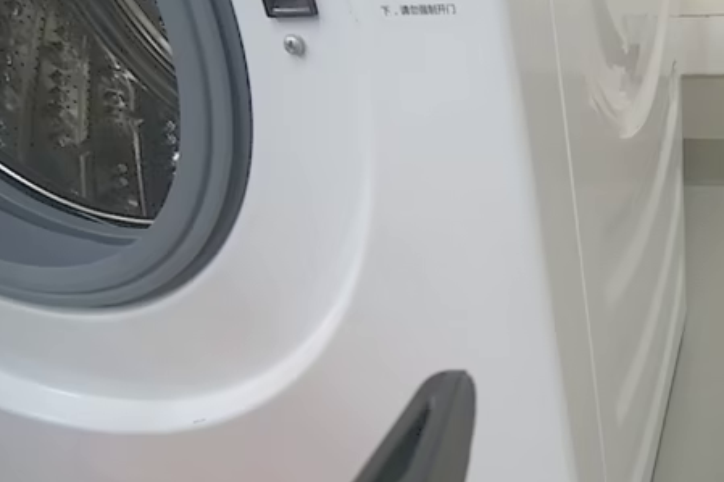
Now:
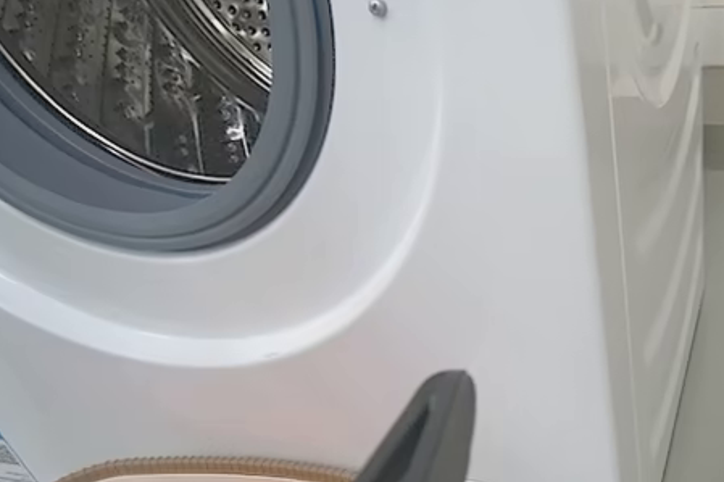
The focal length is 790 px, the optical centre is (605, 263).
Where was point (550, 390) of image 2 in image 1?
[507, 462]
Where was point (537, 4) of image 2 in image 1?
[473, 39]
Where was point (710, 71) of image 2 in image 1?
[690, 81]
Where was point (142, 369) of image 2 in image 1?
[64, 432]
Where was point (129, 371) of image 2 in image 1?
[51, 434]
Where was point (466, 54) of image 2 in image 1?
[396, 98]
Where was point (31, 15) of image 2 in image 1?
out of view
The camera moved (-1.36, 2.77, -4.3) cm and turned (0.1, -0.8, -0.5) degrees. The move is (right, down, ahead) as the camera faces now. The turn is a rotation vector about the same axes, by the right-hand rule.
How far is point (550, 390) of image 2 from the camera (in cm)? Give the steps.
In image 1: (507, 462)
Lens distortion: small
With the camera's turn undone = (507, 462) rotated by (-0.1, 0.8, 0.5) degrees = (516, 462)
Parallax in y = 462 − 390 = 72 px
Pixels from centre = 462 − 263 = 199 px
Depth = (focal length × move down − pixels from centre × move ahead) ÷ parallax = (790 × 2.77 − 199 × (-4.3)) ÷ 72 = (2188.3 − (-855.7)) ÷ 72 = 3044 ÷ 72 = 42.3 cm
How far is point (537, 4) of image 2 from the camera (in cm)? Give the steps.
In image 1: (473, 39)
Lens distortion: small
With the camera's turn undone = (473, 39) rotated by (-0.1, 0.8, 0.5) degrees = (486, 40)
Parallax in x = 486 − 537 = -51 px
Pixels from centre = 486 − 605 = -119 px
Depth = (focal length × move right − pixels from centre × move ahead) ÷ parallax = (790 × (-1.36) − (-119) × (-4.3)) ÷ (-51) = (-1074.4 − 511.7) ÷ (-51) = -1586.1 ÷ (-51) = 31.1 cm
